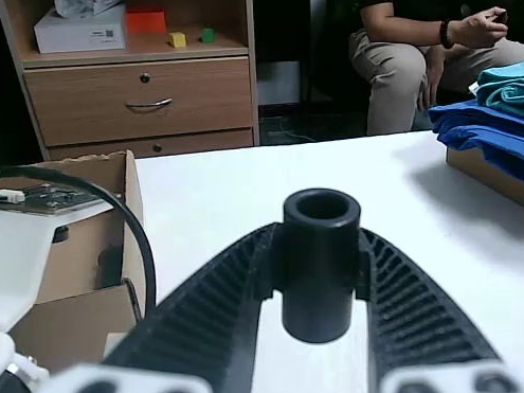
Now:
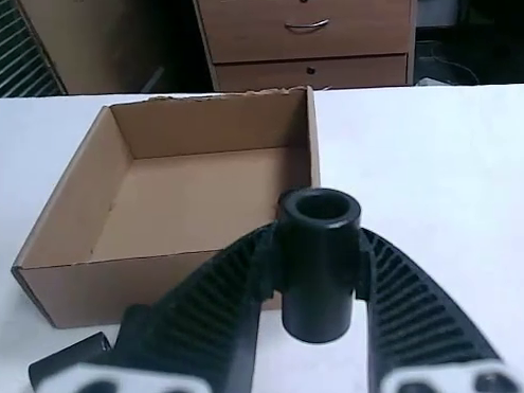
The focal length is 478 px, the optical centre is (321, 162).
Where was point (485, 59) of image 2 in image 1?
[327, 131]
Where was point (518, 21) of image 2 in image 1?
[350, 97]
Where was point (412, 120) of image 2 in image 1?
[236, 177]
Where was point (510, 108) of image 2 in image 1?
[321, 161]
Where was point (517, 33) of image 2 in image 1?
[351, 107]
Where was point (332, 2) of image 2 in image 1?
[174, 82]
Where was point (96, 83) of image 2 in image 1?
out of view
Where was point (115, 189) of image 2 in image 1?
out of view
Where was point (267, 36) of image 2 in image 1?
[107, 116]
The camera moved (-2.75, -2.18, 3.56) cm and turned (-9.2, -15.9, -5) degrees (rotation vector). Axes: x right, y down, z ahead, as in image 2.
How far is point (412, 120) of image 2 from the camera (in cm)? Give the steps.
In image 1: (236, 177)
Lens distortion: small
Corrected for the turn = (236, 177) rotated by (9.2, 15.9, 5) degrees = (372, 98)
Shift in x = 372 - 412 = -40 px
Pixels from centre = 372 - 321 = 51 px
Depth = (focal length × move right - pixels from centre × move ahead) / shift = (478 × (-2.75) - 51 × 3.56) / (-40) = (-1314.5 - 181.56) / (-40) = -1496.06 / (-40) = 37.4 cm
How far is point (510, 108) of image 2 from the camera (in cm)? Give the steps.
In image 1: (321, 161)
Lens distortion: small
Corrected for the turn = (321, 161) rotated by (9.2, 15.9, 5) degrees = (462, 88)
Shift in x = 462 - 510 = -48 px
Pixels from centre = 462 - 321 = 141 px
Depth = (focal length × move right - pixels from centre × move ahead) / shift = (478 × (-2.75) - 141 × 3.56) / (-48) = (-1314.5 - 501.96) / (-48) = -1816.46 / (-48) = 37.8 cm
